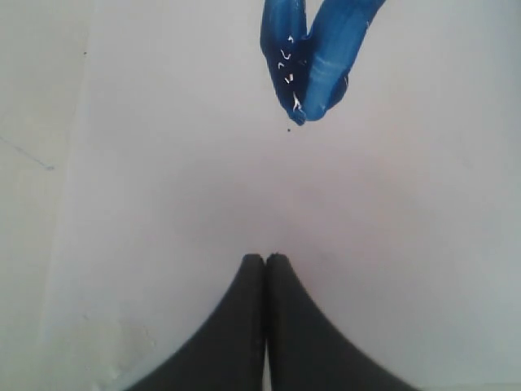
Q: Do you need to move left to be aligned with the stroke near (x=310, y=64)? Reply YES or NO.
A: NO
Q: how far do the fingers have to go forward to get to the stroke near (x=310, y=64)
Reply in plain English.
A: Only counting the approach direction, the stroke near (x=310, y=64) is forward of the fingertip plane by 7.0 cm.
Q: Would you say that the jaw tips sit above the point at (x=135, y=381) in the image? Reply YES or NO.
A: YES.
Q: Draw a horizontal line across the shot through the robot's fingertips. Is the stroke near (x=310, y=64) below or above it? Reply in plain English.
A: The stroke near (x=310, y=64) appears above the robot's fingertips in the shot.
